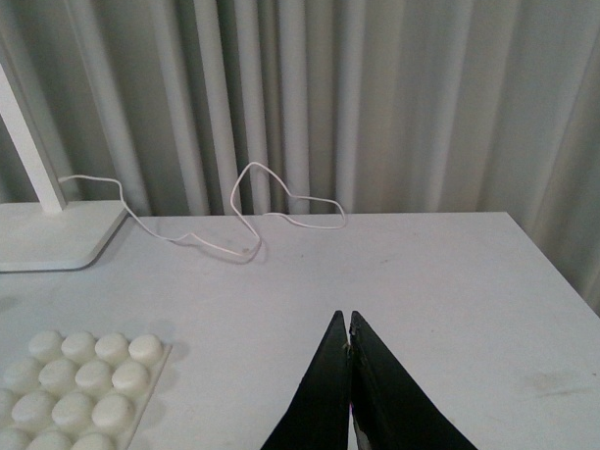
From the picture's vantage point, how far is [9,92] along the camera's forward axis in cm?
48.0

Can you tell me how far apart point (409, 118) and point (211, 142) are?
29.3 centimetres

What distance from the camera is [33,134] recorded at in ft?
1.694

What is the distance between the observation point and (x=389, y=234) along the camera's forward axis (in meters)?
0.541

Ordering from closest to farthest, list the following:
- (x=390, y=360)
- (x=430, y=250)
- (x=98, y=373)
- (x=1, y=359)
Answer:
(x=390, y=360), (x=98, y=373), (x=1, y=359), (x=430, y=250)

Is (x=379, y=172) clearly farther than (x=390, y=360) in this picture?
Yes

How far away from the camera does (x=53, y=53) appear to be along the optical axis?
1.755ft

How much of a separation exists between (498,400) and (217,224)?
1.350ft

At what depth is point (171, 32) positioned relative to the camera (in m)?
0.488

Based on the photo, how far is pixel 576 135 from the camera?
0.542m

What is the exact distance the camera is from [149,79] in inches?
21.61

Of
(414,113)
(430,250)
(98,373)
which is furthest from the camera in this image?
(414,113)

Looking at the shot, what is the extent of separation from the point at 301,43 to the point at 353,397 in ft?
1.592

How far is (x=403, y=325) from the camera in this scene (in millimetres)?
391

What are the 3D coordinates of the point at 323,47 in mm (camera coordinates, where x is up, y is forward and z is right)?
(233, 515, 30)

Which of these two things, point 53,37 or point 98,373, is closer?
point 98,373

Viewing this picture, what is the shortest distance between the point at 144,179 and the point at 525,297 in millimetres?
554

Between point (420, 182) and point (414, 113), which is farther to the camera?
point (420, 182)

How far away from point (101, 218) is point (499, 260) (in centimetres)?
54.4

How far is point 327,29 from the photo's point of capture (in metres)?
0.506

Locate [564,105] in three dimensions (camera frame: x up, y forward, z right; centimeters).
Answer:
(15.7, 50.4, 34.6)

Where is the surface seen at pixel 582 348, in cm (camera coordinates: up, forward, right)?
(-11.7, 35.8, 26.7)

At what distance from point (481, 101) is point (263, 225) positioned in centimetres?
36.0
